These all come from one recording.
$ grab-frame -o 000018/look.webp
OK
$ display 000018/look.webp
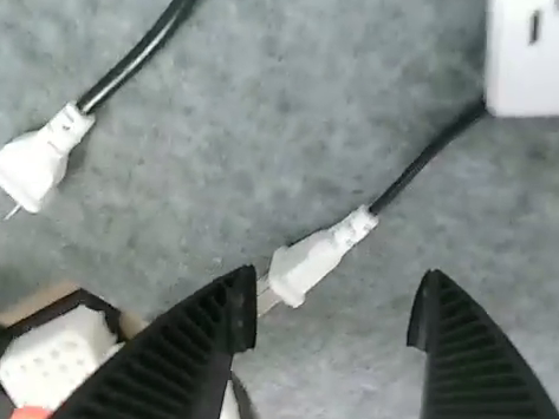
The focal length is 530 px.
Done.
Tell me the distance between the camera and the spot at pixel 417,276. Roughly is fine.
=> 19 cm or so.
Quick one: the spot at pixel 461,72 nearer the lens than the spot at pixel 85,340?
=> Yes
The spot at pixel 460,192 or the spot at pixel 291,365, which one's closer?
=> Should be the spot at pixel 460,192.
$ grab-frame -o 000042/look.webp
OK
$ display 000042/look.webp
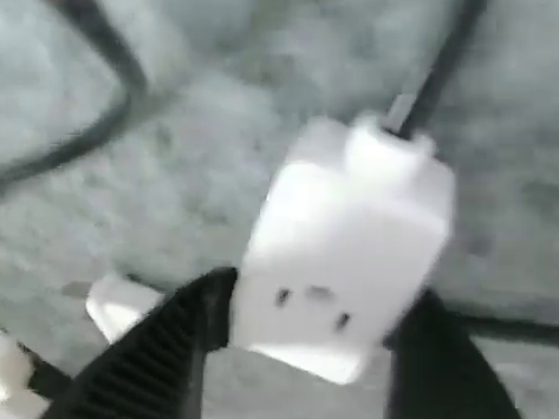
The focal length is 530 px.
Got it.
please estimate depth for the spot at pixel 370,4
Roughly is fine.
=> 8 cm or so.
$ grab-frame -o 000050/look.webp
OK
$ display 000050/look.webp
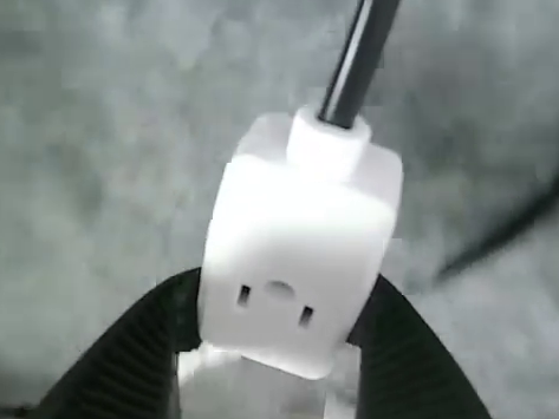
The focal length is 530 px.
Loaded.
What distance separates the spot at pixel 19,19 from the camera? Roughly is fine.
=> Its depth is about 12 cm.
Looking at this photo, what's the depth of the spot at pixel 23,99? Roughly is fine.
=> The spot at pixel 23,99 sits about 13 cm away.
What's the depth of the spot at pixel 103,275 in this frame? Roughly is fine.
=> 17 cm, roughly.
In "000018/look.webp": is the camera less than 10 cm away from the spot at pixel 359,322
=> No
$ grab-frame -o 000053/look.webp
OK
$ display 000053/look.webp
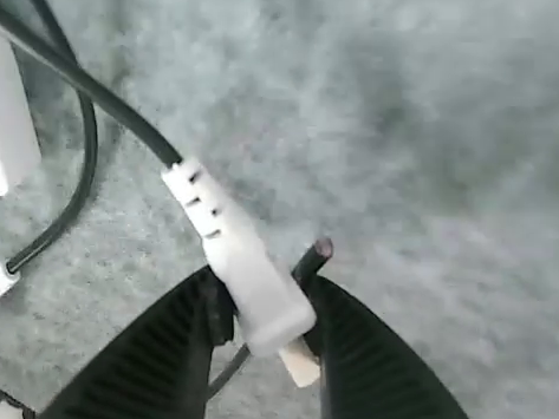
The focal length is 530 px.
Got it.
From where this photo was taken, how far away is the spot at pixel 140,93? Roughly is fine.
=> About 15 cm.
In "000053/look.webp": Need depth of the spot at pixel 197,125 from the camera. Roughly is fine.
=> Its depth is about 15 cm.
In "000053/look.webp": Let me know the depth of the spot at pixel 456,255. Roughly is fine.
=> It's roughly 16 cm from the lens.
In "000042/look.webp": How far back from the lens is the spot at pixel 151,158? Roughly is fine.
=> It's roughly 12 cm from the lens.
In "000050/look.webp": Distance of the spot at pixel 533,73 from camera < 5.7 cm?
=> No
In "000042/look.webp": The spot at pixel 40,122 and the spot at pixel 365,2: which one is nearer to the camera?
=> It's the spot at pixel 365,2.
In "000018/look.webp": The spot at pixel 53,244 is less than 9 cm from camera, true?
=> No
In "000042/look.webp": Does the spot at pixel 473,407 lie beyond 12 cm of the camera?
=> No
